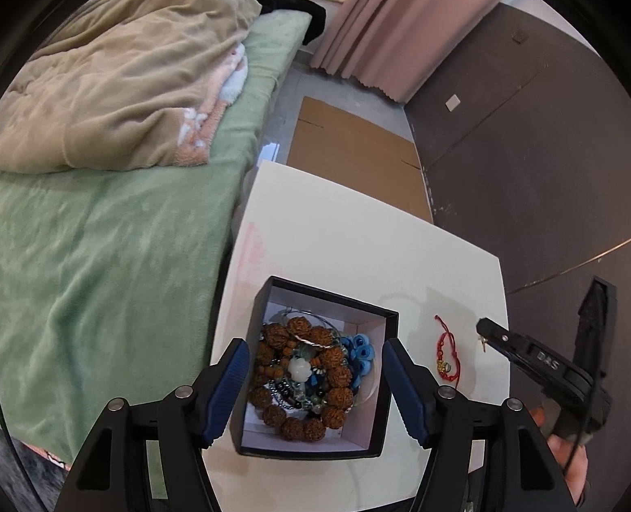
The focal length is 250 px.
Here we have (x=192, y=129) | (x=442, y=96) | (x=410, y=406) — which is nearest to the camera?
(x=410, y=406)

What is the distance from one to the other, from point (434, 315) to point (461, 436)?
25.0 cm

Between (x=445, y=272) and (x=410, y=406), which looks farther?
(x=445, y=272)

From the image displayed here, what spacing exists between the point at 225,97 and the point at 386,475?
495mm

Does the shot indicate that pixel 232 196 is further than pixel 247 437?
Yes

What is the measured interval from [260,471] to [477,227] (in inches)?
38.58

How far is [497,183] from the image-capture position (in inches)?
28.83

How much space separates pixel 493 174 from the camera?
0.753 m

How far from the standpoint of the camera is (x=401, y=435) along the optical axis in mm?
199

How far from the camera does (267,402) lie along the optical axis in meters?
0.159

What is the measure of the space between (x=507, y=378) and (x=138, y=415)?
1.521 ft

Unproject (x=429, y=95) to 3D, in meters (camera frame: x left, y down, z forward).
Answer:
(-0.696, -1.006, 1.196)

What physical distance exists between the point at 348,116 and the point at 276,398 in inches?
51.68

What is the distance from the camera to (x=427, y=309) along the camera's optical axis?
0.272m

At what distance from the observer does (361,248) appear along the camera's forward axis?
26.8 cm

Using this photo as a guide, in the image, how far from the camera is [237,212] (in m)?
0.252

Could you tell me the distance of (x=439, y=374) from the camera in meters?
0.245

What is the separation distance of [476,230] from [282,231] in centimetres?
86.1

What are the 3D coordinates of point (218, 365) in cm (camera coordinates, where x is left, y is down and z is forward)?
(4.0, 4.4, 9.1)

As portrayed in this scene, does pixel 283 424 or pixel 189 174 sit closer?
pixel 283 424

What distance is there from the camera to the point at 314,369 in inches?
7.20

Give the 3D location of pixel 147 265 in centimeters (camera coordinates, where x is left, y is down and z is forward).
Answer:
(14.5, 0.5, 18.1)

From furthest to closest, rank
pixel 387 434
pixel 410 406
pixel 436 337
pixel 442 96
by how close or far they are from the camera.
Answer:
1. pixel 442 96
2. pixel 436 337
3. pixel 387 434
4. pixel 410 406
